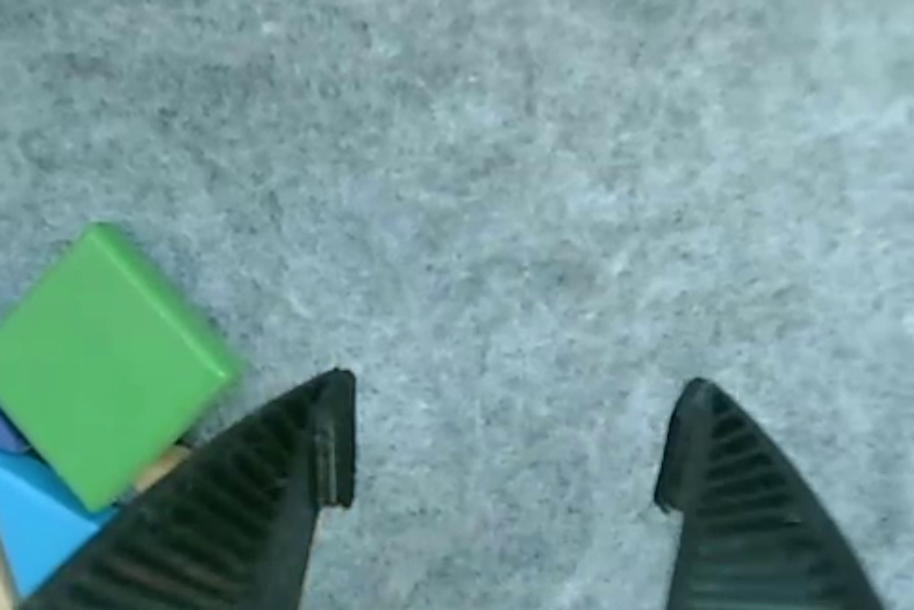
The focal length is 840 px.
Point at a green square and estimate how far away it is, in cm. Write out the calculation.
Position in the image: (101, 365)
Opposite edges: (26, 436), (175, 291)
Apparent size = √((175 - 26)² + (436 - 291)²) = 208 px
Real size ≈ 3.5 cm
Distance from the camera = focal length × real size / apparent size = 840 × 3.5 / 208 = 14.1 cm
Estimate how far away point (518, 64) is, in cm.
13.6
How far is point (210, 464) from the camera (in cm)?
9.9
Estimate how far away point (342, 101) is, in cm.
13.9
